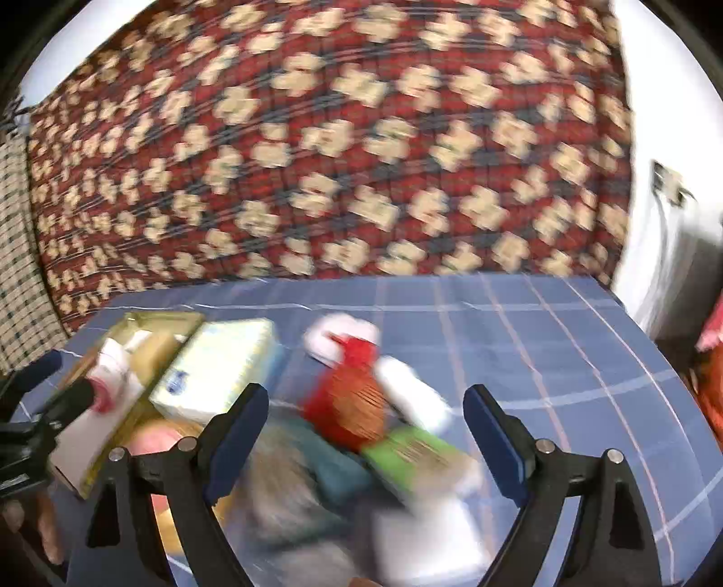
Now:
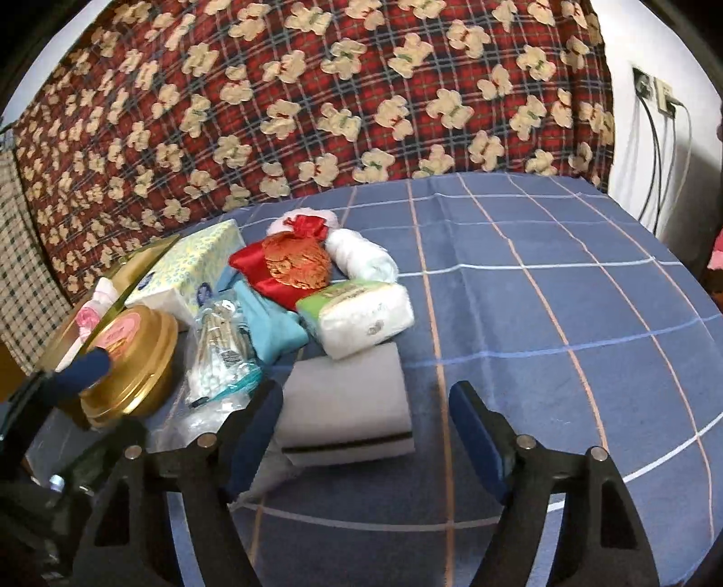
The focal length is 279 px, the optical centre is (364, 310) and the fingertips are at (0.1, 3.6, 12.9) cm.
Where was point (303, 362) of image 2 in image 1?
[384, 515]
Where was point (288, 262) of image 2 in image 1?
[352, 405]
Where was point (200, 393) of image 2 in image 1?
[282, 535]
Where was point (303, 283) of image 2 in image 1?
[368, 430]
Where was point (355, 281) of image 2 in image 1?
[420, 436]
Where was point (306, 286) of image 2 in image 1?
[371, 433]
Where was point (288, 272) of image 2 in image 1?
[353, 417]
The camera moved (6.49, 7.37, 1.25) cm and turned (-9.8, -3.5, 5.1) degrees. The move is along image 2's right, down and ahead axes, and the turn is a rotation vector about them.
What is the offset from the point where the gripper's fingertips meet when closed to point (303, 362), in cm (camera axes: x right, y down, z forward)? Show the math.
In image 1: (384, 515)
Lens distortion: too large to triangulate
Depth ≈ 14.0 cm
Right of the camera ≈ -3.2 cm
Down from the camera ≈ 2.7 cm
Offset = (right, down, depth) - fingertips = (-3.2, 2.7, 14.0) - (0.1, 3.6, 12.9) = (-3.3, -0.9, 1.1) cm
Would the fingertips close on that exact spot? maybe
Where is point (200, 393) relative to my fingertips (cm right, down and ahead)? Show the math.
In image 1: (282, 535)
Lens distortion: noticeable, but triangulation still works here
Corrected for the turn = (282, 535) rotated by (9.8, 3.5, -5.1) degrees = (324, 468)
Disparity in x = 324 - 200 = 124 px
Pixels from centre = 324 - 364 = -40 px
Depth = (focal length · move right - pixels from centre · move ahead) / disparity = (279 · 6.49 - (-40) · 1.25) / 124 = (1810.71 - (-50)) / 124 = 1860.71 / 124 = 15.0 cm
Right of the camera ≈ -10.5 cm
Down from the camera ≈ 5.3 cm
Offset = (right, down, depth) - fingertips = (-10.5, 5.3, 15.0) - (0.1, 3.6, 12.9) = (-10.6, 1.7, 2.1) cm
Would the fingertips close on that exact spot? no
